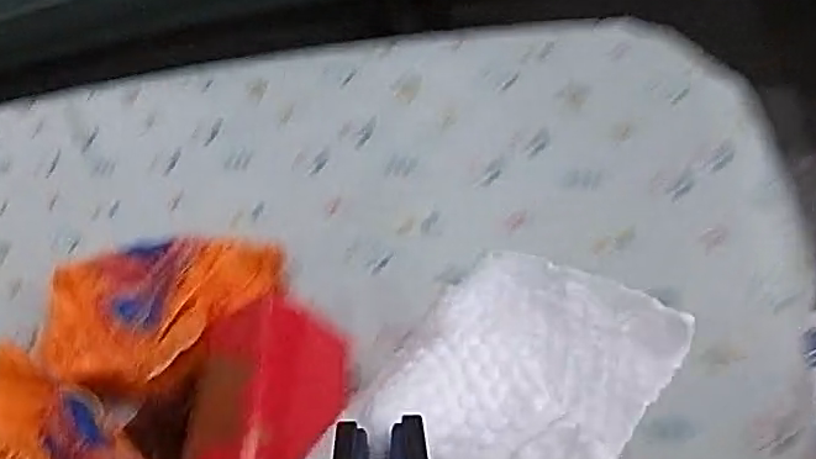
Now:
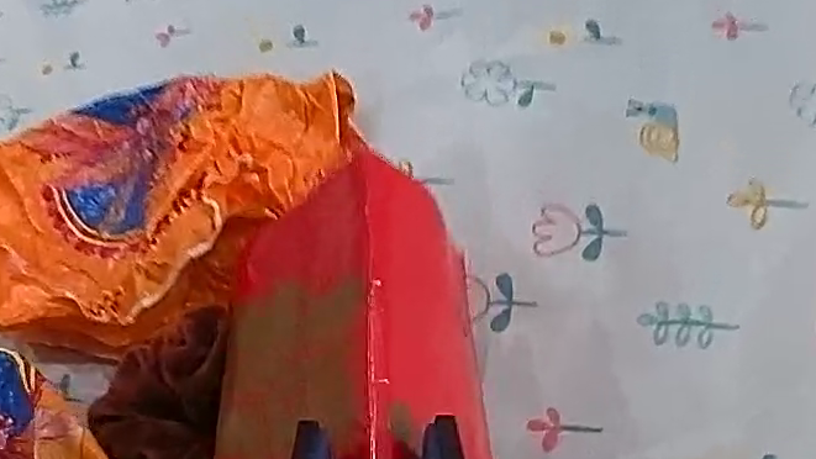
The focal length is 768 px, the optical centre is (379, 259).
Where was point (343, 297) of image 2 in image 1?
[256, 373]
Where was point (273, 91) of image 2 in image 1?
[238, 251]
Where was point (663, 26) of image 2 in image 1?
[476, 219]
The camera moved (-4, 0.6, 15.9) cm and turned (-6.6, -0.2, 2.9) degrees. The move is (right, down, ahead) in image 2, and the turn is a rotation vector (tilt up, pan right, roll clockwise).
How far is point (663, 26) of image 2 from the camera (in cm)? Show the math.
In image 1: (476, 219)
Lens distortion: too large to triangulate
Depth ≈ 21.7 cm
